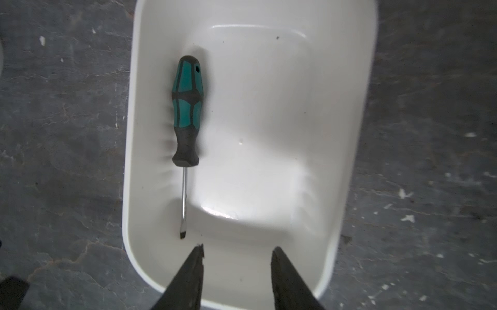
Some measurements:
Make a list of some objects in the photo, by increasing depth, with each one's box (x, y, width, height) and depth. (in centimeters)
- green black screwdriver: [172, 55, 31, 184]; 16.2 cm
- white plastic tray: [122, 0, 255, 309]; 17.5 cm

